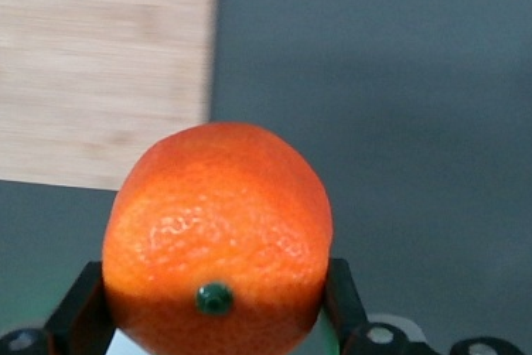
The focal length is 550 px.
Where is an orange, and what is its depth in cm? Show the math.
Pixel: (217, 241)
Edge pixels: (107, 230), (326, 269)
Span in pixels = sqrt((326 - 107)^2 + (269 - 230)^2) = 222 px
Actual span ≈ 5.7 cm
Distance from the camera = focal length * actual span / span in pixels = 550 * 5.7 / 222 = 14.1 cm
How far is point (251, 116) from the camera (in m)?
0.56
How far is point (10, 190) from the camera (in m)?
0.59
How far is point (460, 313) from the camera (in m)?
0.65
